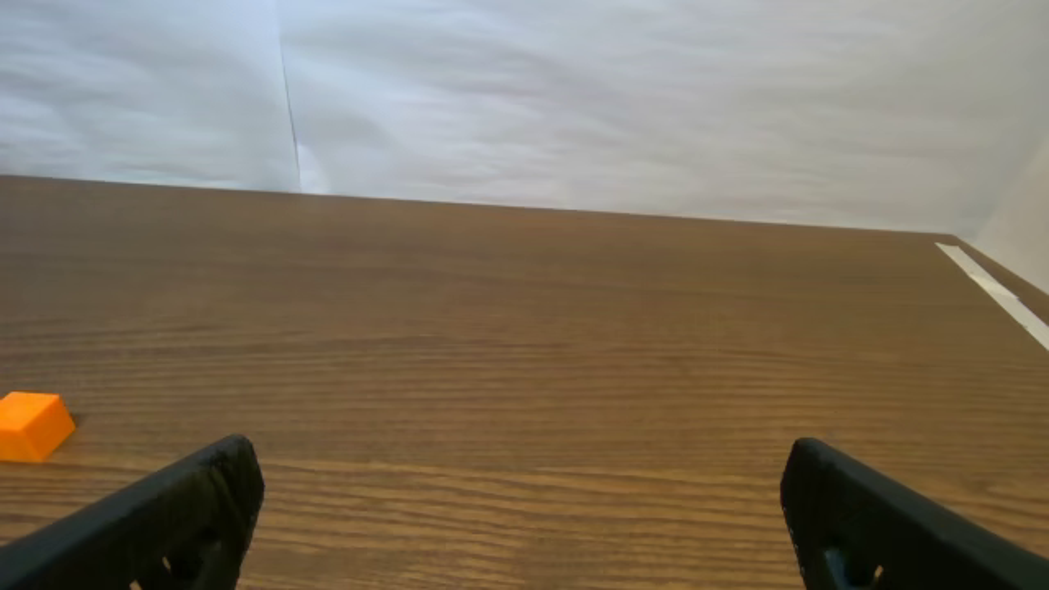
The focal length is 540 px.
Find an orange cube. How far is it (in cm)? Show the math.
Pixel: (38, 426)
Edge pixels: (37, 394), (37, 461)
Size in pixels = 461 − 394 = 67 px
Real size ≈ 3.6 cm
Depth = focal length × real size / size in pixels = 540 × 3.6 / 67 = 29.0 cm
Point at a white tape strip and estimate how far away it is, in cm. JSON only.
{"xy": [1000, 294], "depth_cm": 55.7}
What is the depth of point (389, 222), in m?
0.578
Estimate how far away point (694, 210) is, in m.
0.646
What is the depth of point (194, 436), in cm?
31.8
